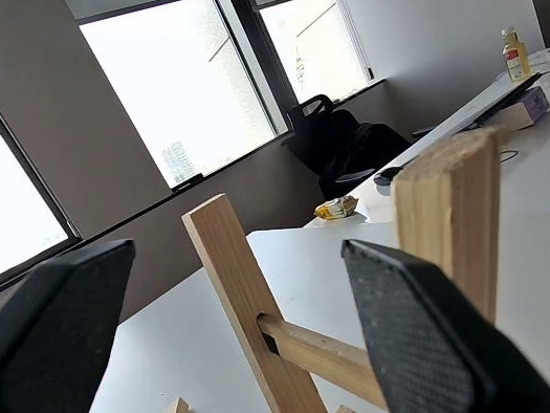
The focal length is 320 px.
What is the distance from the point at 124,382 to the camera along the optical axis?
50.9cm

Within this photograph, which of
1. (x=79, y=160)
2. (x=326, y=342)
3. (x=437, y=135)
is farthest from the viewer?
(x=79, y=160)

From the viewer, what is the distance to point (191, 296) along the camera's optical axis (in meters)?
0.74

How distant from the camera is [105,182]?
140.8 centimetres

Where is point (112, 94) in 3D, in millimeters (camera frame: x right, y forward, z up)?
(-758, 1468, 520)

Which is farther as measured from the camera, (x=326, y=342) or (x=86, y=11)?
(x=86, y=11)

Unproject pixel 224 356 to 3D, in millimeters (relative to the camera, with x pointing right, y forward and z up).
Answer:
(-75, 458, -226)

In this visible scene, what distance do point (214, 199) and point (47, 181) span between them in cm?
140.9

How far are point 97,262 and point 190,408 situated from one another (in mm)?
401

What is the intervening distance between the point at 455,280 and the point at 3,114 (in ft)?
5.47

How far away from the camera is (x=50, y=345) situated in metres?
0.06

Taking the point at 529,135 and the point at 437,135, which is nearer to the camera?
the point at 529,135

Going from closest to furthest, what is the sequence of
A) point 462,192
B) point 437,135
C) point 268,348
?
1. point 462,192
2. point 268,348
3. point 437,135

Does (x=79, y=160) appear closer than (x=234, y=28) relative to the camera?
Yes

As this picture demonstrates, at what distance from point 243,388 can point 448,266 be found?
0.36 m

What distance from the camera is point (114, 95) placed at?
1.47 metres

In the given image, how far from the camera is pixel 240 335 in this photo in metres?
0.22

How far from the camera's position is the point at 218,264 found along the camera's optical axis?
0.22m

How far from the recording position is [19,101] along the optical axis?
1267mm

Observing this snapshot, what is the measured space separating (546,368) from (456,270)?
0.826 ft

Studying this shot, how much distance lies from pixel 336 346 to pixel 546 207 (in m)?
0.46

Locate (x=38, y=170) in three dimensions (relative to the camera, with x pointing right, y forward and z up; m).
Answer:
(-0.997, 1.275, 0.154)

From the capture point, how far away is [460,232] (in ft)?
0.33
